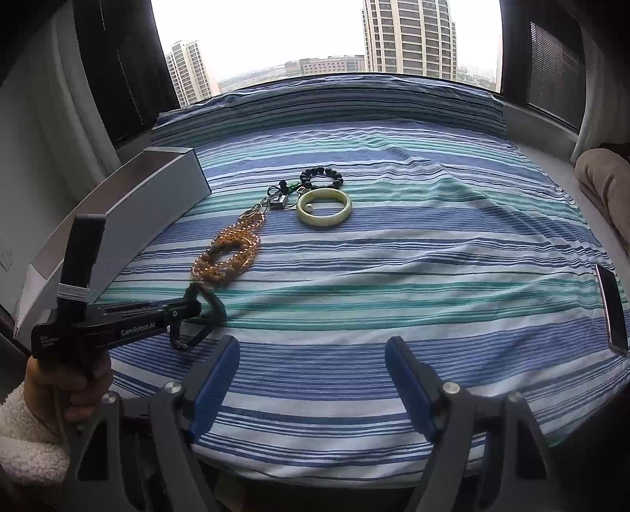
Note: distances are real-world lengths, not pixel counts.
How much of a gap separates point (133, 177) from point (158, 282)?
1.403 ft

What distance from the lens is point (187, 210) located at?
0.396 metres

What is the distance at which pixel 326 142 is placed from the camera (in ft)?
1.618

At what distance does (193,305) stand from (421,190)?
35.4 cm

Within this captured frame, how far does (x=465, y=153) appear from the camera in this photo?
1.378ft

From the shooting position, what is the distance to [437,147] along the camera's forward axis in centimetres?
44.0

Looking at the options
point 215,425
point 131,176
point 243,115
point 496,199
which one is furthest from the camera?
point 243,115

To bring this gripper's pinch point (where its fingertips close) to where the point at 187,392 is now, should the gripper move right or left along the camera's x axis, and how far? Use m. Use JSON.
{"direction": "left", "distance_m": 0.046}

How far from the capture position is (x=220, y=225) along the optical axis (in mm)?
355

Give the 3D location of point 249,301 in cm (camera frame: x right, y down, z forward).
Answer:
(-6.6, 3.2, 25.2)

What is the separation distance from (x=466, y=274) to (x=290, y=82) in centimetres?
69.7

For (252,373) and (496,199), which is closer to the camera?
(252,373)

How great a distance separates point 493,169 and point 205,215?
58.0 centimetres

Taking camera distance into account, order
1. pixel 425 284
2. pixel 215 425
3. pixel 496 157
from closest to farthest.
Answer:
pixel 215 425 < pixel 425 284 < pixel 496 157

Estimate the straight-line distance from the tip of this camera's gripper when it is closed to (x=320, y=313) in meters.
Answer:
0.108

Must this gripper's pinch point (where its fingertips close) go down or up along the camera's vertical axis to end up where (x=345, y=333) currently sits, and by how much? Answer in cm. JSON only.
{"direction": "down", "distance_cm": 2.1}

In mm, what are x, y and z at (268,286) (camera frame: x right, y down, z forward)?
(-48, 16, 267)

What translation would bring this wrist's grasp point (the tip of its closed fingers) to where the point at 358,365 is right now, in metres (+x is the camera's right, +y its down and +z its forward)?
(0.040, 0.046, 0.069)

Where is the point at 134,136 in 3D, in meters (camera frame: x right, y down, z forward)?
(-0.754, -0.575, 0.702)

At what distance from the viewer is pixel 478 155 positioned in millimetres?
413

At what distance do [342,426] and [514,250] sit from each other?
0.306m

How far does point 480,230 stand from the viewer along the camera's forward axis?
0.895 feet

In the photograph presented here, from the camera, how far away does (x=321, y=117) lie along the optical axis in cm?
59.4

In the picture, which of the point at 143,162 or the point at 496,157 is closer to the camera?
the point at 496,157

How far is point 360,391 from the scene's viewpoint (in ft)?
0.603

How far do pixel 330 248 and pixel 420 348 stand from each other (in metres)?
0.154
